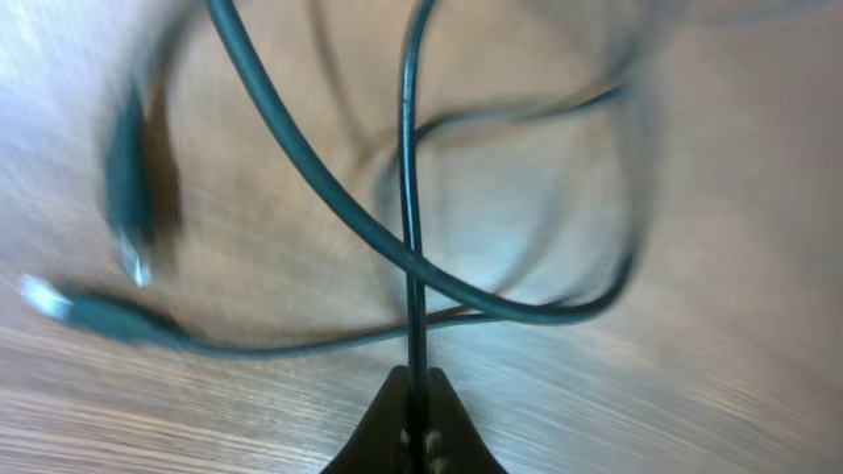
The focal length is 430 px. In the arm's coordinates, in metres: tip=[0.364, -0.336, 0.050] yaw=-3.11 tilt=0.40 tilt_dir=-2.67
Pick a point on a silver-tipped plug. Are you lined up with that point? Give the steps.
Silver-tipped plug: pixel (40, 294)
Spot straight below the gripper: (356, 286)
Gap right in the image ≈ -0.090 m
Gap up in the image ≈ 0.010 m
Image right, in the arm's axes = (cos(yaw), sin(yaw)) = (cos(-3.11), sin(-3.11)) = (-1.000, -0.032)
Image up, in the arm's axes = (-sin(yaw), cos(yaw)) = (0.032, -1.000)
Move = gap right × image right + gap up × image up = -0.090 × (-1.000, -0.032) + 0.010 × (0.032, -1.000) = (0.090, -0.007) m
Goal = tip + move = (0.364, -0.336) + (0.090, -0.007) = (0.454, -0.343) m
Distance to move = √(0.090² + (-0.007)²) = 0.090 m
Lined up (within 0.02 m)? 0.090 ≥ 0.02, so no
